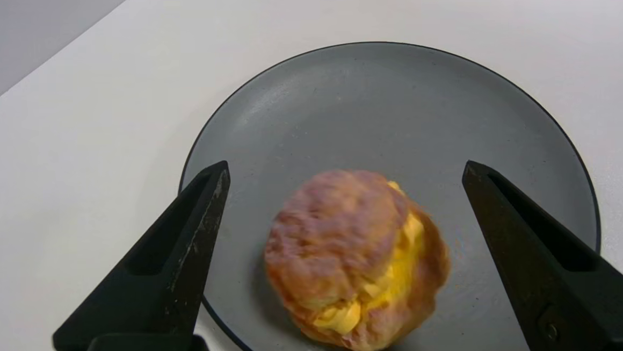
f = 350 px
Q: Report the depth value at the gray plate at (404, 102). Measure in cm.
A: Estimated at 24.3 cm.
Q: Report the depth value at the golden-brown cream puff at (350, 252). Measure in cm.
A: Estimated at 12.6 cm.
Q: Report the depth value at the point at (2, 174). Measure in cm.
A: Estimated at 24.7 cm.
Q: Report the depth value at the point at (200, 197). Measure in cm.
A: Estimated at 10.0 cm.
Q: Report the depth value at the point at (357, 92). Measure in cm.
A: Estimated at 25.1 cm.
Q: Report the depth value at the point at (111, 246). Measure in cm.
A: Estimated at 21.2 cm.
